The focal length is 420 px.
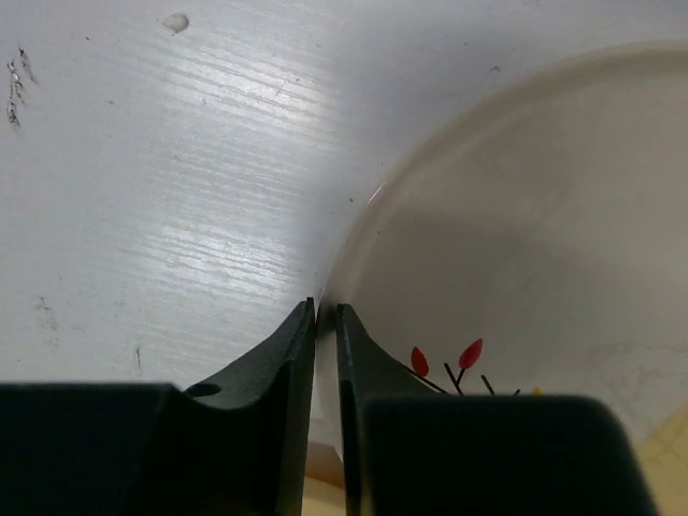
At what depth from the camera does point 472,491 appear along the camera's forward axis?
2.9 cm

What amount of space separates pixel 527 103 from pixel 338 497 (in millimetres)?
167

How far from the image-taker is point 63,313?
167mm

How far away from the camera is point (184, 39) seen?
0.132 meters

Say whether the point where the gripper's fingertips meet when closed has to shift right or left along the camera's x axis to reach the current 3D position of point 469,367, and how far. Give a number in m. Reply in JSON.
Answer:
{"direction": "right", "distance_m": 0.055}

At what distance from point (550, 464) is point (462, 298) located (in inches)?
5.00

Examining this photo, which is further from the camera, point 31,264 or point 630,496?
point 31,264

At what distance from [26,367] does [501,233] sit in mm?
200

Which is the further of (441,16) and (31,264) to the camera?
(31,264)

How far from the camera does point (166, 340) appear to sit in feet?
0.555

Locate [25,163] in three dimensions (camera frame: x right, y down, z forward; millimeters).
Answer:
(-113, -34, 148)

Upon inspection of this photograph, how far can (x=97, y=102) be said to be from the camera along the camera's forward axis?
0.458 ft

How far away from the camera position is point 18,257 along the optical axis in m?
0.160

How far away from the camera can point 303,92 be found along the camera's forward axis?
0.136 m

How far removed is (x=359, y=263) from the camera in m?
0.153

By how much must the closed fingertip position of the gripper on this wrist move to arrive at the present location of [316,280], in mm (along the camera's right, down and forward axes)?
(-4, -11, 8)

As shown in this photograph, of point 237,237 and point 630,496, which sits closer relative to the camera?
point 630,496

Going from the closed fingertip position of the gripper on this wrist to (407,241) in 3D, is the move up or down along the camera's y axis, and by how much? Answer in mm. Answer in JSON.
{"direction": "up", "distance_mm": 25}

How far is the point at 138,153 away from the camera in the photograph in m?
0.145

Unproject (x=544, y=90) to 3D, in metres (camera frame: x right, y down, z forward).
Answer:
(0.064, -0.054, 0.131)

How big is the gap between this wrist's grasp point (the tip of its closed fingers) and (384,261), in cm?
2.7

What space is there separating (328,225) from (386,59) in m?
0.057

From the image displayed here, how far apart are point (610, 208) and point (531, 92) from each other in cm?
4.7

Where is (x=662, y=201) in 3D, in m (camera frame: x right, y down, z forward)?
(0.106, -0.020, 0.138)

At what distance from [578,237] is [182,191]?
13.9 centimetres

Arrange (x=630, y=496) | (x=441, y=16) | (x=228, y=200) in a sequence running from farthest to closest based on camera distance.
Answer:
(x=228, y=200)
(x=441, y=16)
(x=630, y=496)

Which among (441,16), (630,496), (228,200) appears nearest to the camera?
(630,496)
